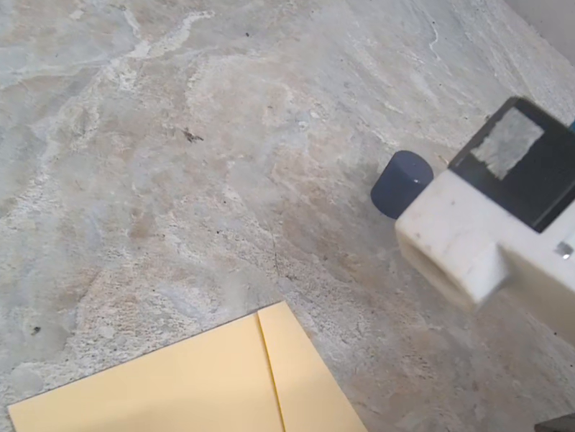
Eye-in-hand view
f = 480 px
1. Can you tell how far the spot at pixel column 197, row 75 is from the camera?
The depth of the spot at pixel column 197, row 75 is 300 mm.
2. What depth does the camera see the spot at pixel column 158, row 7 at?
From where the picture was taken, the spot at pixel column 158, row 7 is about 336 mm away.
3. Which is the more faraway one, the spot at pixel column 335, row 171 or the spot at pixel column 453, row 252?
As for the spot at pixel column 335, row 171 and the spot at pixel column 453, row 252, the farther away is the spot at pixel column 335, row 171.
